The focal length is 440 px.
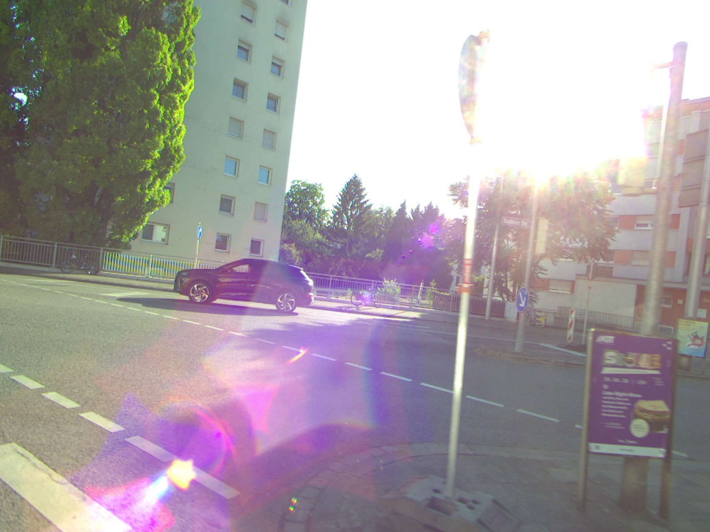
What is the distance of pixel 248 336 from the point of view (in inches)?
341

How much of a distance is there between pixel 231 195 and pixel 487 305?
20282mm

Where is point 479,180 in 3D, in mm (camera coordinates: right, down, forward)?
(748, -493, 2592)

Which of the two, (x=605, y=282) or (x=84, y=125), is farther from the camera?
(x=605, y=282)

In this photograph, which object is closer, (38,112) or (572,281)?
(38,112)

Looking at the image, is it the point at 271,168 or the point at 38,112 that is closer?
the point at 38,112

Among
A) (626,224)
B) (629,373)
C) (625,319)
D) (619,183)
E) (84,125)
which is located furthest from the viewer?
(626,224)

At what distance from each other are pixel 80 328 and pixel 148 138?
16343 mm

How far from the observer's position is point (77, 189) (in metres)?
20.0

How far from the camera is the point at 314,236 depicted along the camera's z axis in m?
76.3

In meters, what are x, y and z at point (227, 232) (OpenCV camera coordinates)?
(-9.39, -2.38, 33.18)

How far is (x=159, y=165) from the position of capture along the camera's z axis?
72.1 feet

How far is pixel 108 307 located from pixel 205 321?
239cm

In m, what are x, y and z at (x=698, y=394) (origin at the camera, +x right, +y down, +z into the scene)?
(6.89, 2.48, 8.31)

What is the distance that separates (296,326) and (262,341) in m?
2.89

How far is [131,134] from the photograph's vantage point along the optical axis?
66.0 feet

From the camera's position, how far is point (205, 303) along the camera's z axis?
1428cm

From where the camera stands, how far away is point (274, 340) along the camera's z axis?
862cm

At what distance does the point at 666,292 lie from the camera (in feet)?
10.2

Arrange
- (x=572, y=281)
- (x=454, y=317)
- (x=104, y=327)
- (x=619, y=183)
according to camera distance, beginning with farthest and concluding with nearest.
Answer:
(x=572, y=281), (x=454, y=317), (x=104, y=327), (x=619, y=183)

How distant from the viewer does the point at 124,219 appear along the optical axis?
72.4 feet

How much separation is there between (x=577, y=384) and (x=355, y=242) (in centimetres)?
5883

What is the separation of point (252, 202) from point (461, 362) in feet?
93.2
